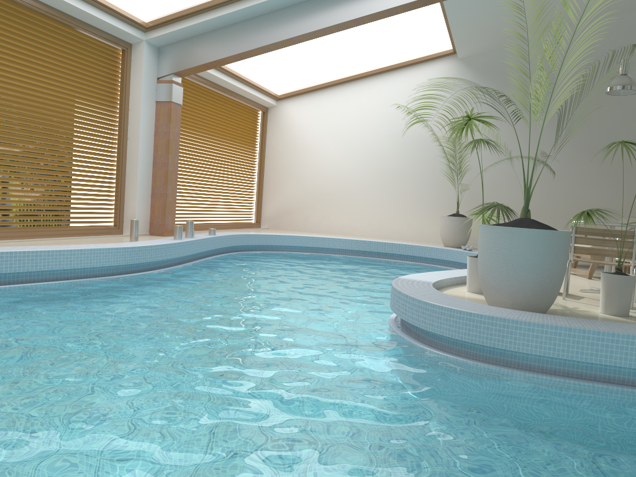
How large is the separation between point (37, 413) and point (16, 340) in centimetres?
127

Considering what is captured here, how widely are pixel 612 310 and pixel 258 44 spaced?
20.5ft

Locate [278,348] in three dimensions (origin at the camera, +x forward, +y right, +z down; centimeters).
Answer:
(364, -26, 73)

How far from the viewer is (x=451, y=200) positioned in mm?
12419

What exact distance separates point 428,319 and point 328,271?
4153mm

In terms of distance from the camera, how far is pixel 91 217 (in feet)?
27.7

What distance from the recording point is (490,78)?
1206 centimetres

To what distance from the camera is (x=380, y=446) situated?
2.26m

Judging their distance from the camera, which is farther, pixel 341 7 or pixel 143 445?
pixel 341 7

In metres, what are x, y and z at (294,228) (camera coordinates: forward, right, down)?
(13.63, -0.58, -0.24)

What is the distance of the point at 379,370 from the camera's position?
3314mm

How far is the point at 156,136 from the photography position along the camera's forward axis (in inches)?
355

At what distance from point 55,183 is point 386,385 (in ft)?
21.1

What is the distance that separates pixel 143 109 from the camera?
8.72 meters

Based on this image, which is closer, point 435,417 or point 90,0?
point 435,417

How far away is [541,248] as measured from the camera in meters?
3.87

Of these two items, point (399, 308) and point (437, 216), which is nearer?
point (399, 308)

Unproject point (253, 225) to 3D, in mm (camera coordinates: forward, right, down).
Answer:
(13473, -1588, -311)

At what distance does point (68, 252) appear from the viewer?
221 inches

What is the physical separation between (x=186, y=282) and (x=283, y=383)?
3391 mm

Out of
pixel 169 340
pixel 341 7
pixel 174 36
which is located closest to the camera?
pixel 169 340

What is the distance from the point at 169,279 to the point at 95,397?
371cm

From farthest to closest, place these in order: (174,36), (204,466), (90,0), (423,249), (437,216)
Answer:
(437,216) > (423,249) > (174,36) > (90,0) > (204,466)
